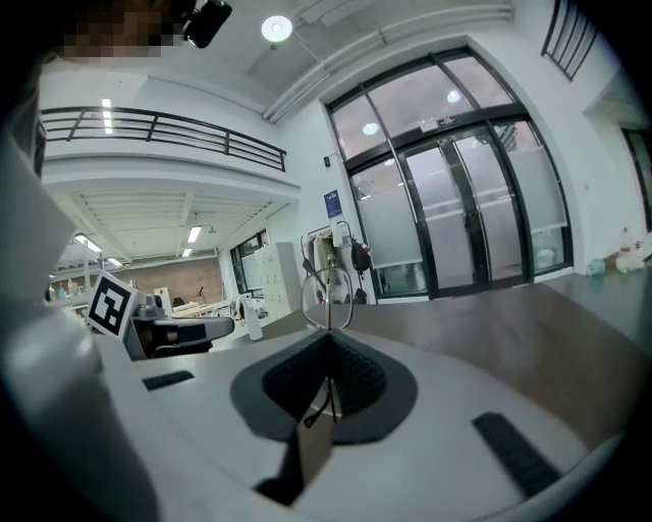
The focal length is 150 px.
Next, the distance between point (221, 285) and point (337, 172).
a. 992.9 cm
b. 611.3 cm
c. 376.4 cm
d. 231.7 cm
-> b.
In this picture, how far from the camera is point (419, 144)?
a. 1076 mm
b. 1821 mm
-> b.
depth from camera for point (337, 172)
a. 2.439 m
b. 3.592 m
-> a.
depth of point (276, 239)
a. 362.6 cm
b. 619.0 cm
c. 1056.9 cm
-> a.
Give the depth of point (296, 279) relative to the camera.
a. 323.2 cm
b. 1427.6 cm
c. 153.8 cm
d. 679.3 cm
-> a.
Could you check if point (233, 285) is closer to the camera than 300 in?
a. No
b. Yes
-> b.
